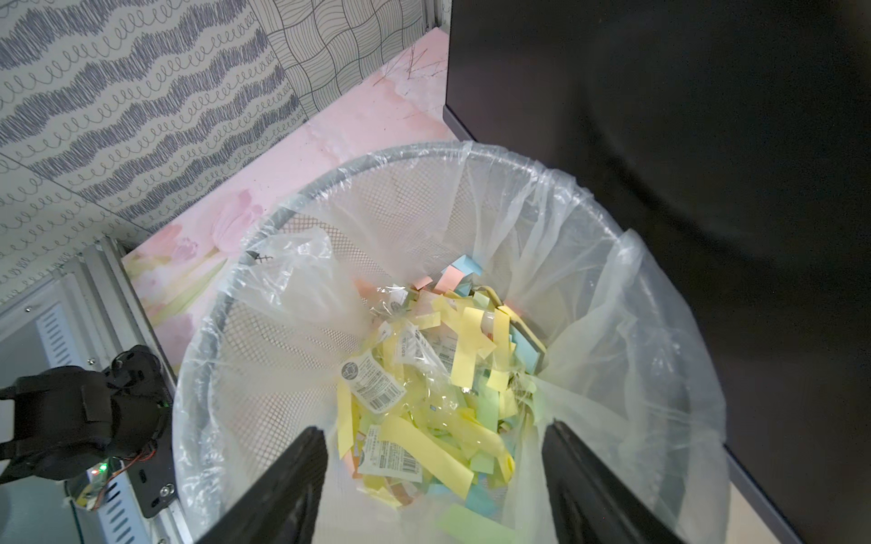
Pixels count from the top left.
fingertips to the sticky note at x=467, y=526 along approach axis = 3.3 centimeters.
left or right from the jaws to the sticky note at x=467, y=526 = Right.
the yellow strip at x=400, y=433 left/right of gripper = Left.
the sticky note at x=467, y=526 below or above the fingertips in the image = Below.
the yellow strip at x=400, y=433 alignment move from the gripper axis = Left by 2.5 centimeters, down by 12.7 centimeters.
